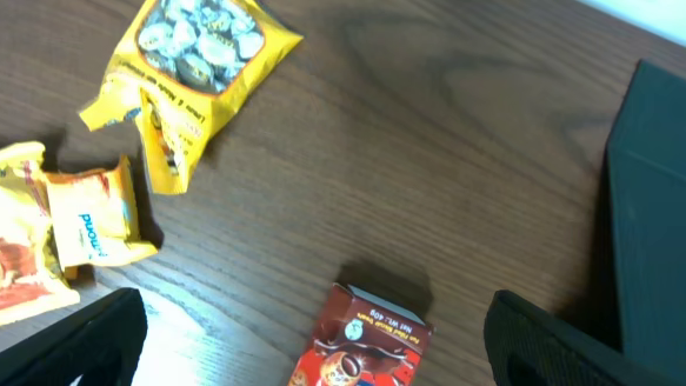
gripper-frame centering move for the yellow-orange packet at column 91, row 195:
15 centimetres to the left / 5 centimetres down
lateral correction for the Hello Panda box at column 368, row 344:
Right
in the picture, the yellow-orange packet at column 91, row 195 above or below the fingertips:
Above
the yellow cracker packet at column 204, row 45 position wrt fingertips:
7 centimetres to the left / 4 centimetres up / 20 centimetres forward
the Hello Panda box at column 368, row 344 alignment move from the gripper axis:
4 centimetres to the right / 14 centimetres down
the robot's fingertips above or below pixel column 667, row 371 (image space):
Above
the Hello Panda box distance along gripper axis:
10 centimetres
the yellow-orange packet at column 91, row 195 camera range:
26 centimetres
